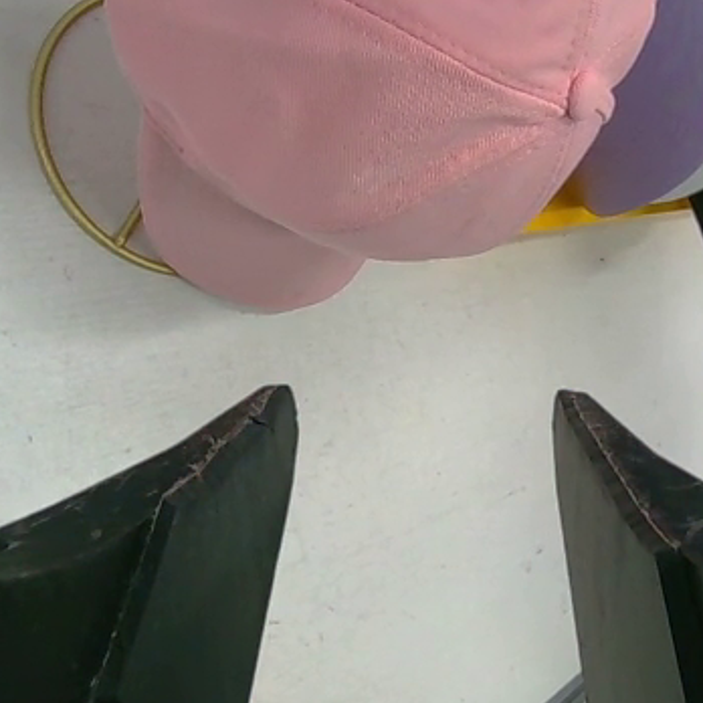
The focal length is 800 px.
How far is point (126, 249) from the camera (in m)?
0.369
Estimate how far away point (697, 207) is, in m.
0.555
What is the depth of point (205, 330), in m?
0.396
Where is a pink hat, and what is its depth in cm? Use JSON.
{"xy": [378, 27], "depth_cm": 20.9}
